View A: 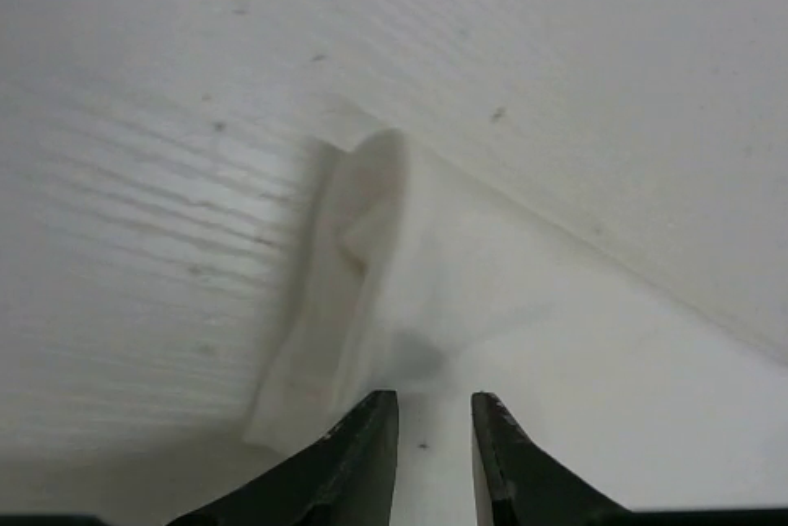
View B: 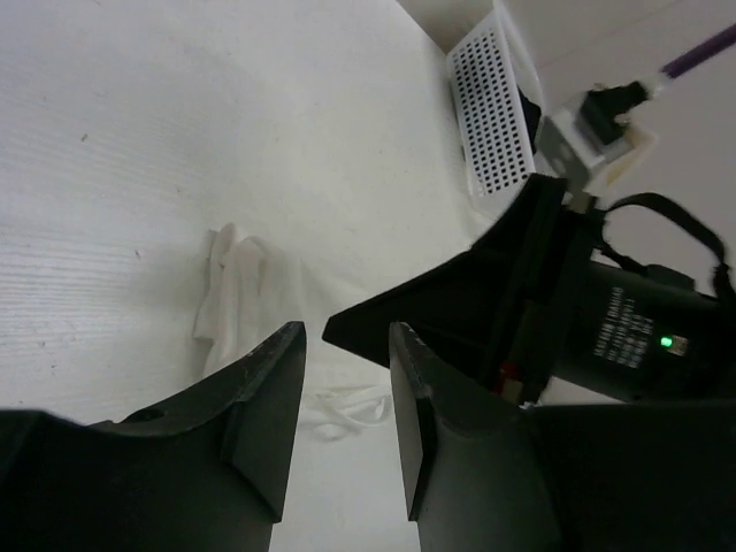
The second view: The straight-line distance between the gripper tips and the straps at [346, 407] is 21 centimetres.
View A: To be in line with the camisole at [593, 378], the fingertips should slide 5 centimetres to the right.
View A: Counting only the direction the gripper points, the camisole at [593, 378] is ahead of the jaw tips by 4 centimetres.
